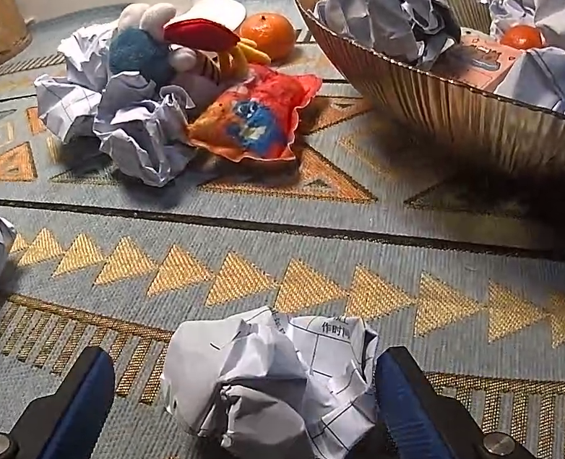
(1) Give the depth of pixel column 438, row 0 relative to the camera. Report lengths in inches. Reply in plain English.
Solution: Around 6.5 inches.
(2) The mandarin @ column 267, row 35 farther than the ribbed amber bowl @ column 526, row 138 by? Report lengths in inches. Reply in plain English.
Solution: It's 6.2 inches deeper.
(3) Estimate the distance from the camera to the snack packet @ column 259, row 123. Report lengths in inches. Reply in plain English.
Solution: It's about 8.3 inches away.
(4) Tell me whether the blue plush toy @ column 139, row 55 is closer to the camera than pixel column 557, row 166.
Solution: No
(5) From where the camera sits, does pixel column 490, row 378 lie nearer than pixel column 243, row 361?
Solution: No
(6) I'm wondering how far the mandarin @ column 267, row 35 is from the snack packet @ column 259, row 123. Report lengths in inches. Reply in plain English.
Solution: 4.4 inches or so.
